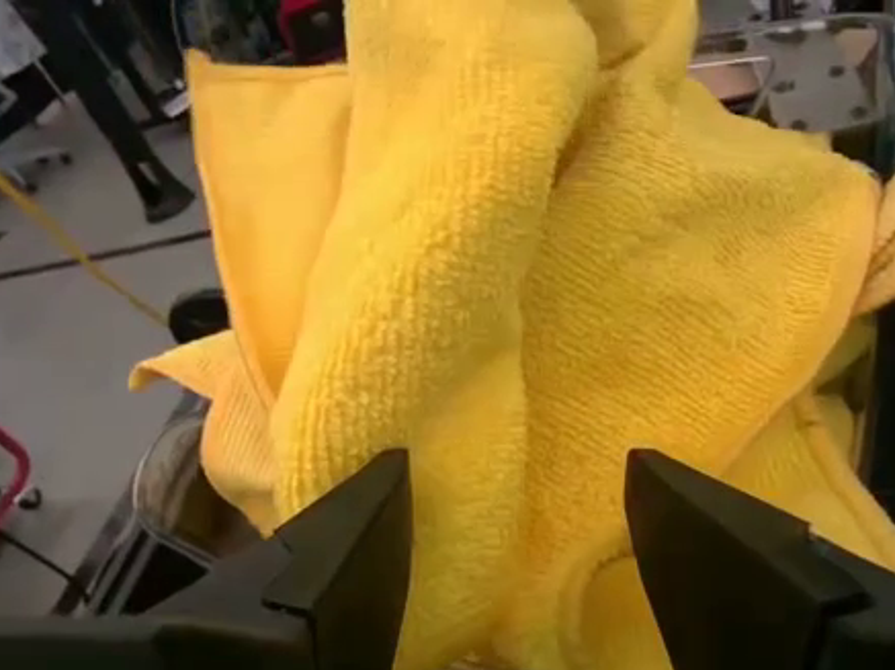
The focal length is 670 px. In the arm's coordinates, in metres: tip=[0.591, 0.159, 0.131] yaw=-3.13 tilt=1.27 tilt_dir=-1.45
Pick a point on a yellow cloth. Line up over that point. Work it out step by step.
Yellow cloth: at (553, 267)
Spot straight below the gripper: (560, 579)
Offset right in the image ~ 0.013 m
Offset up in the image ~ 0.053 m
Image right, in the arm's axes = (cos(yaw), sin(yaw)) = (cos(-3.13), sin(-3.13)) = (-1.000, -0.012)
Image up, in the arm's axes = (-sin(yaw), cos(yaw)) = (0.012, -1.000)
Move = offset right * image right + offset up * image up = 0.013 * (-1.000, -0.012) + 0.053 * (0.012, -1.000) = (-0.012, -0.053) m
Goal = tip + move = (0.591, 0.159) + (-0.012, -0.053) = (0.579, 0.106) m
Length of the move = sqrt((-0.012)**2 + (-0.053)**2) = 0.054 m
Lined up before the move (within 0.02 m)? 0.054 >= 0.02, so no
